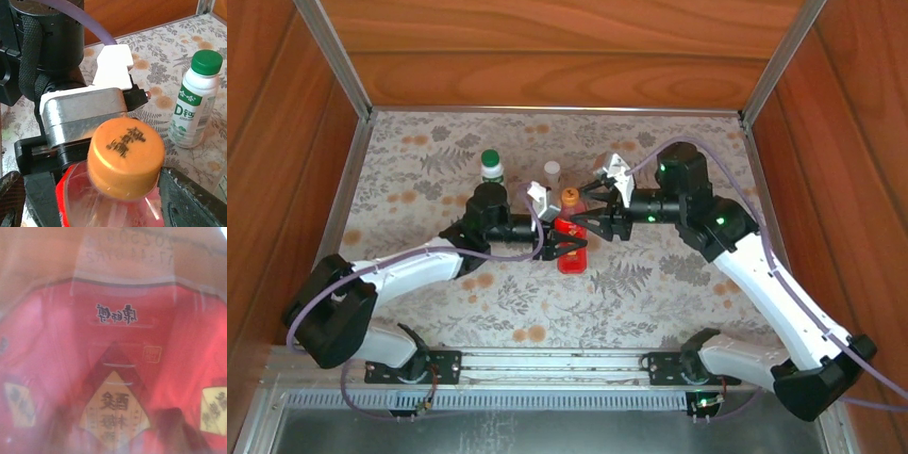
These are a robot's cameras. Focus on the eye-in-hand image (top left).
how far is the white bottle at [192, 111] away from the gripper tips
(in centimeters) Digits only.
32.8
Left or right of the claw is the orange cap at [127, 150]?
right
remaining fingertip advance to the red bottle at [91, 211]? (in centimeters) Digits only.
0.9
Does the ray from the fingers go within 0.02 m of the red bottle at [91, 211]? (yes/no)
no
